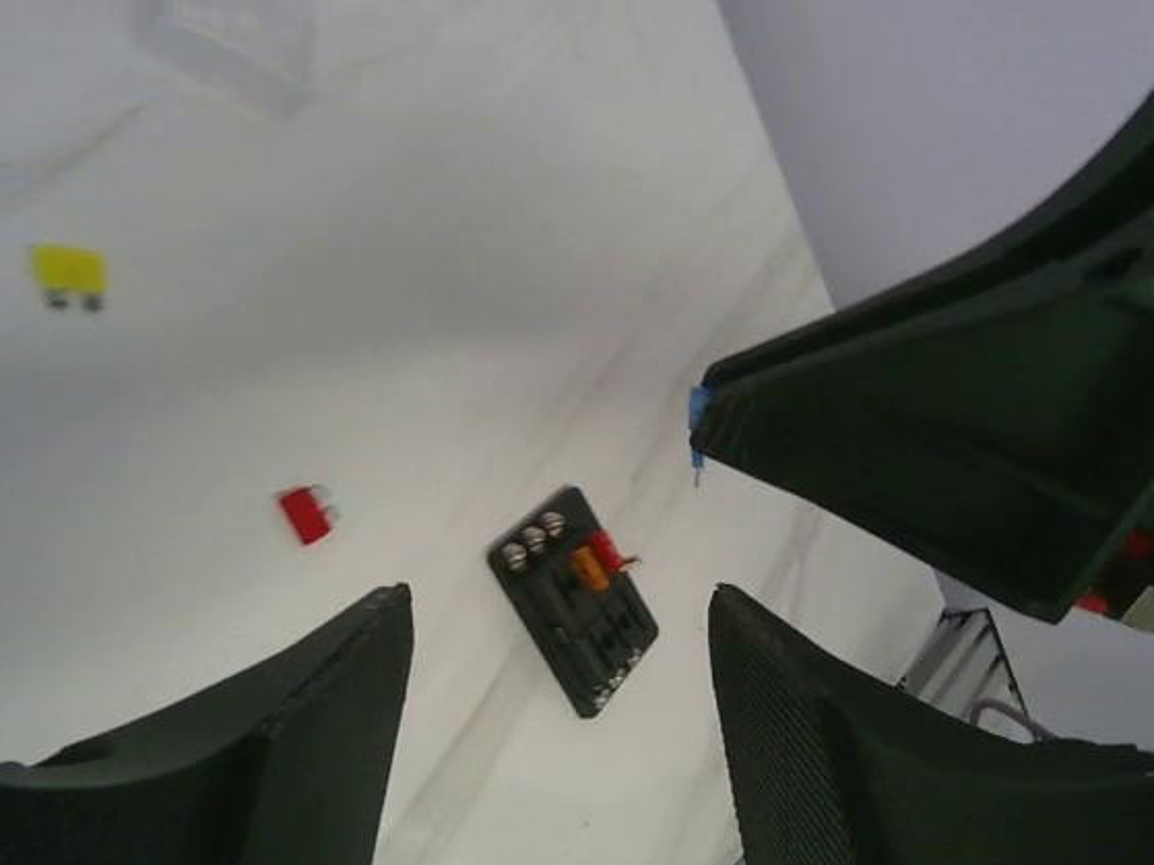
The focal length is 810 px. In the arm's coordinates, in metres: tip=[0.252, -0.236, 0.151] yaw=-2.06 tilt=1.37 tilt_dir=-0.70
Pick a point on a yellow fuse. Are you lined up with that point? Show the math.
Yellow fuse: pixel (67, 269)
Spot straight below the gripper: (201, 691)
Gap right in the picture ≈ -0.063 m
Gap up in the picture ≈ 0.123 m
Picture right, in the arm's axes = (cos(yaw), sin(yaw)) = (cos(-2.06), sin(-2.06)) = (-0.470, -0.883)
Picture up, in the arm's axes = (-sin(yaw), cos(yaw)) = (0.883, -0.470)
Move = gap right × picture right + gap up × picture up = -0.063 × (-0.470, -0.883) + 0.123 × (0.883, -0.470) = (0.138, -0.002) m
Goal = tip + move = (0.252, -0.236) + (0.138, -0.002) = (0.390, -0.238) m
Distance to move = √(0.138² + (-0.002)²) = 0.138 m
Lined up (within 0.02 m)? 0.138 ≥ 0.02, so no
